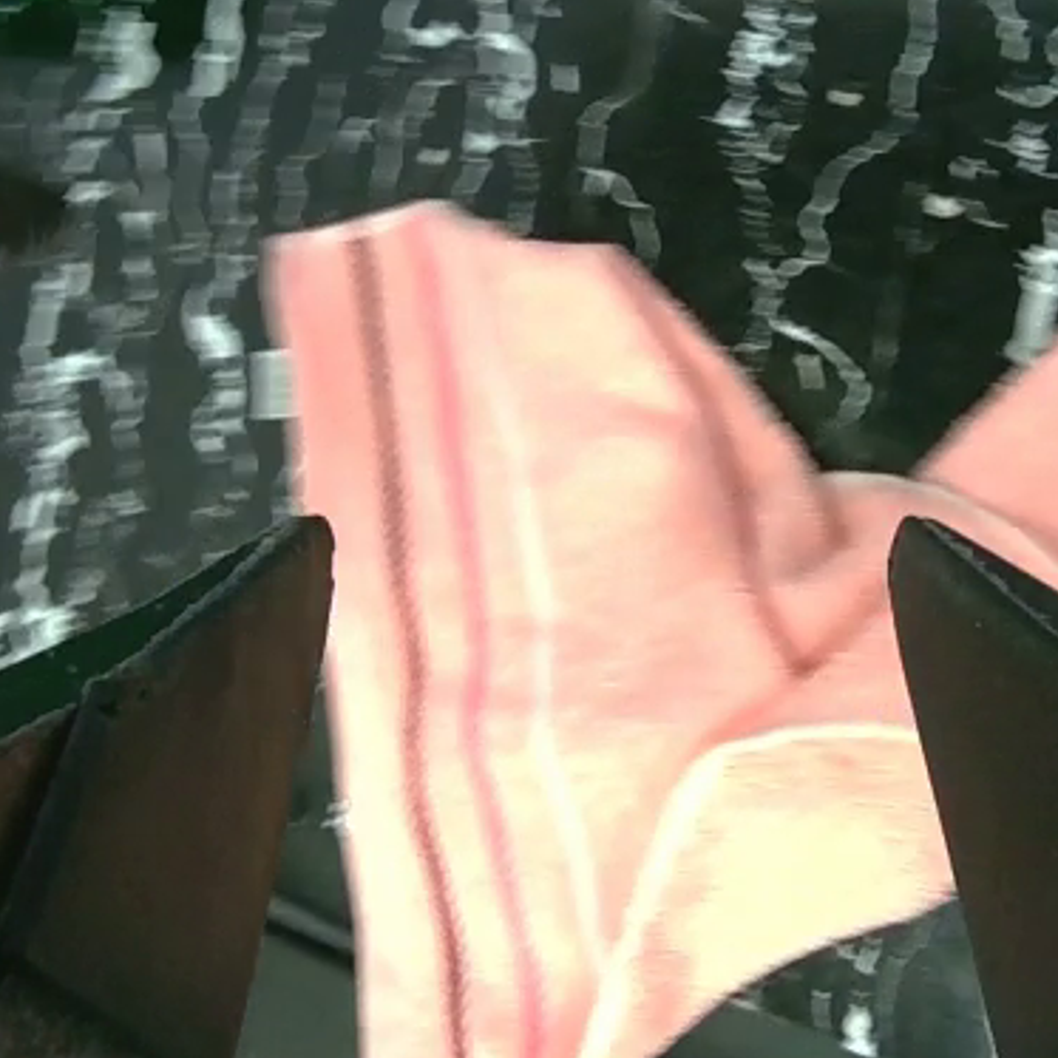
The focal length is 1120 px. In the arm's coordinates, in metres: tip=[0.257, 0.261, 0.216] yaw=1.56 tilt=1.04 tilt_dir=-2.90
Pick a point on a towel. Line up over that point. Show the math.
Towel: at (631, 772)
Where the gripper would land: (864, 538)
Gap right in the image ≈ -0.079 m
Gap up in the image ≈ -0.073 m
Image right, in the arm's axes = (cos(yaw), sin(yaw)) = (cos(1.56), sin(1.56)) = (0.011, 1.000)
Image up, in the arm's axes = (-sin(yaw), cos(yaw)) = (-1.000, 0.011)
Move = gap right · image right + gap up · image up = -0.079 · (0.011, 1.000) + (-0.073) · (-1.000, 0.011) = (0.072, -0.080) m
Goal = tip + move = (0.257, 0.261) + (0.072, -0.080) = (0.329, 0.181) m
Distance to move = √(0.072² + (-0.080)²) = 0.108 m
Lined up already (within 0.02 m)? 0.108 ≥ 0.02, so no
